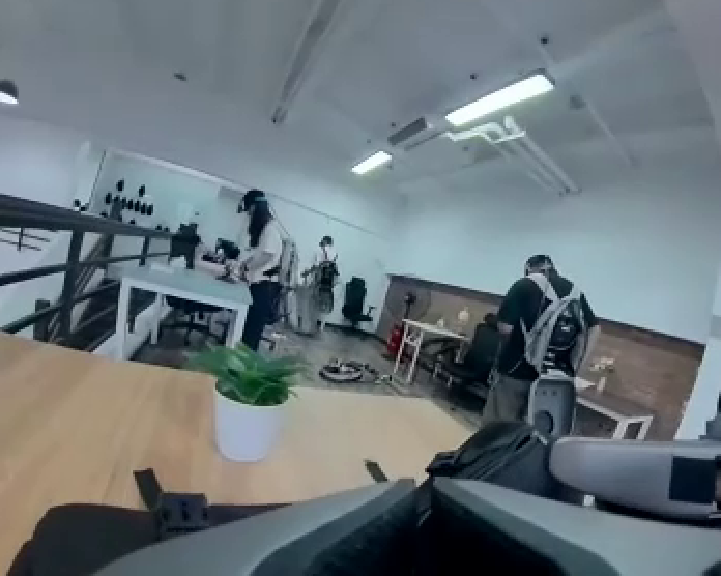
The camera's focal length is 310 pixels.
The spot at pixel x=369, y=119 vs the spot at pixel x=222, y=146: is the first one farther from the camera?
No
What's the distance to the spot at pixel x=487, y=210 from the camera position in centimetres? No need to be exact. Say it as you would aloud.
Four hundred twenty-one centimetres
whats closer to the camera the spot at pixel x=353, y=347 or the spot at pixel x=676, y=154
The spot at pixel x=676, y=154
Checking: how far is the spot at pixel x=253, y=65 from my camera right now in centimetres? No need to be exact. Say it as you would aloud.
Four hundred thirteen centimetres
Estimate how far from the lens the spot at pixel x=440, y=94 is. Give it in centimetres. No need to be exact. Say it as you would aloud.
Three hundred thirty-four centimetres
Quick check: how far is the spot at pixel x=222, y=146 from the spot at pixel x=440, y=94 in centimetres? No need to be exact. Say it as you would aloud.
Three hundred ninety-four centimetres
